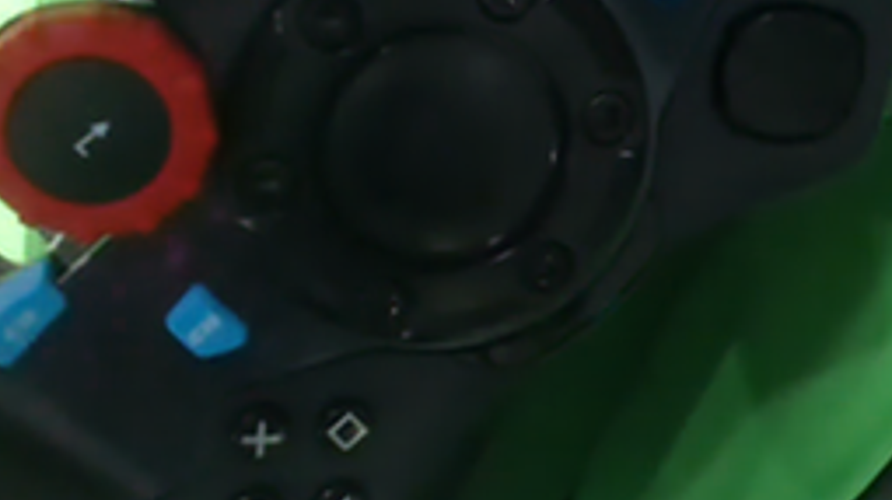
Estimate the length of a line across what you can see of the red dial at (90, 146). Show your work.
True span ≈ 3.5 cm
Endpoints: (90, 5), (90, 239)
Span in pixels = 239 - 5 = 234 px
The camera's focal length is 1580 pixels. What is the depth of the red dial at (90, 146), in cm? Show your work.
Depth = focal length · true span / span in pixels = 1580 · 3.5 / 234 = 23.6 cm
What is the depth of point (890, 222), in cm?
38.9
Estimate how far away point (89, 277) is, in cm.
24.8
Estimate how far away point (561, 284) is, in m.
0.27
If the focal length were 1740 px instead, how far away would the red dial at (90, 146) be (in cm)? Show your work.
Depth = focal length · true span / span in pixels = 1740 · 3.5 / 234 = 26.0 cm
